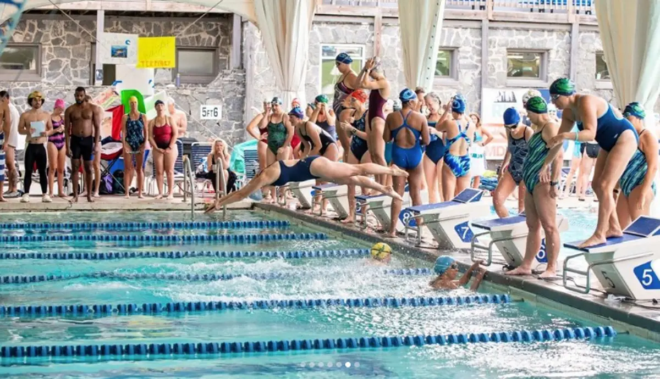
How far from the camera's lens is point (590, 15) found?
22.2 m

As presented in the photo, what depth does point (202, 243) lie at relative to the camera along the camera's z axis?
10875 mm

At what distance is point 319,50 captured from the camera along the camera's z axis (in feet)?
68.7

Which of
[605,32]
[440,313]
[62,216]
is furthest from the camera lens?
[62,216]

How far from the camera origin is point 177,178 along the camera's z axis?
16.7 m

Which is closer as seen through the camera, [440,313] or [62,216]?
[440,313]

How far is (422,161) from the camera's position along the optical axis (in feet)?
32.6

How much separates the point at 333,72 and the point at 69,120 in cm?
856

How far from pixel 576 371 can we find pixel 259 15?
11.1m

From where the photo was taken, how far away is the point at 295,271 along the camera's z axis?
855 centimetres

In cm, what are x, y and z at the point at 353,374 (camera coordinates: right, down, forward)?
(12, 92, 512)

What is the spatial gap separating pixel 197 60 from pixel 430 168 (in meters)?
11.9

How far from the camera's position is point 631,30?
8102 millimetres

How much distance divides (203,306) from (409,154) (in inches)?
130

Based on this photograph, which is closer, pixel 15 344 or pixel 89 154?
pixel 15 344

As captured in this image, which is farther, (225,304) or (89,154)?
(89,154)

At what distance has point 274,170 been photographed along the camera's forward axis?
8570 mm

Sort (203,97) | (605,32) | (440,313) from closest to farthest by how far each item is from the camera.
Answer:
(440,313), (605,32), (203,97)

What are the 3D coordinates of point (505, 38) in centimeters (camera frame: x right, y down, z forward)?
(372, -322, 2186)

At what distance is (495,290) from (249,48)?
45.0 feet

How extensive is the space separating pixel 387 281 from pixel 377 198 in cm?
231

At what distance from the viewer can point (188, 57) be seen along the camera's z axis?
21.7 m

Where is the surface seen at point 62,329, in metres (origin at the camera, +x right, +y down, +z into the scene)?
(-1.62, 0.85, 6.21)
